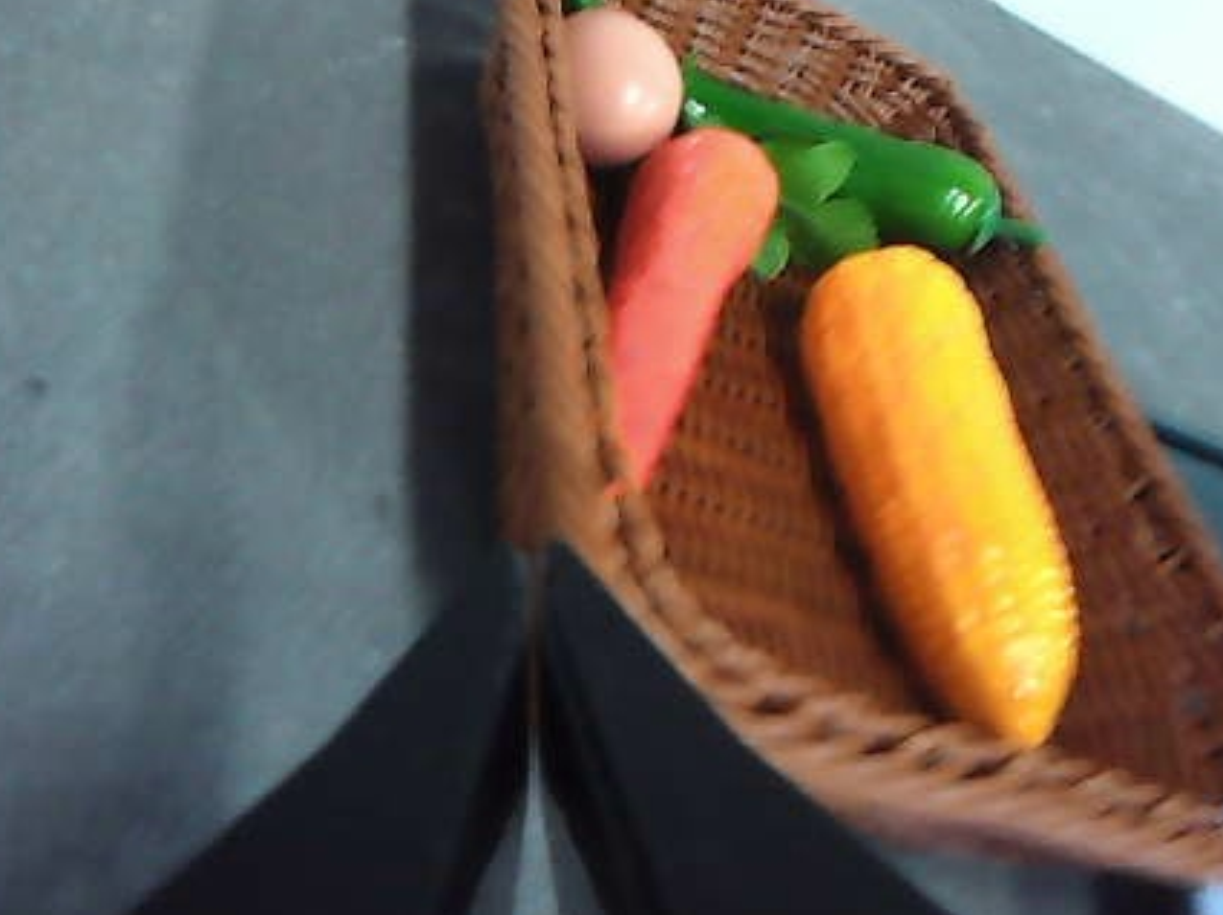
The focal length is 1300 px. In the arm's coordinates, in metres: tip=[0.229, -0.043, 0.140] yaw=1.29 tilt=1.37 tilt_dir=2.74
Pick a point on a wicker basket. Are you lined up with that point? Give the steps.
Wicker basket: at (1212, 726)
Spot straight below the gripper: below the image
Error right in the image ~ 0.213 m
Error up in the image ~ 0.104 m
Image right, in the arm's axes = (cos(yaw), sin(yaw)) = (cos(1.29), sin(1.29)) = (0.277, 0.961)
Image up, in the arm's axes = (-sin(yaw), cos(yaw)) = (-0.961, 0.277)
Move = error right * image right + error up * image up = 0.213 * (0.277, 0.961) + 0.104 * (-0.961, 0.277) = (-0.041, 0.234) m
Target = tip + move = (0.229, -0.043) + (-0.041, 0.234) = (0.188, 0.191) m
Length of the move = sqrt((-0.041)**2 + 0.234**2) = 0.238 m
Lined up (within 0.02 m)? 0.238 >= 0.02, so no
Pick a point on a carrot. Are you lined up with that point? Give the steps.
Carrot: at (706, 191)
Spot straight below the gripper: below the image
Error right in the image ~ 0.078 m
Error up in the image ~ 0.209 m
Image right, in the arm's axes = (cos(yaw), sin(yaw)) = (cos(1.29), sin(1.29)) = (0.277, 0.961)
Image up, in the arm's axes = (-sin(yaw), cos(yaw)) = (-0.961, 0.277)
Move = error right * image right + error up * image up = 0.078 * (0.277, 0.961) + 0.209 * (-0.961, 0.277) = (-0.179, 0.133) m
Target = tip + move = (0.229, -0.043) + (-0.179, 0.133) = (0.050, 0.090) m
Length of the move = sqrt((-0.179)**2 + 0.133**2) = 0.223 m
Lined up (within 0.02 m)? 0.223 >= 0.02, so no
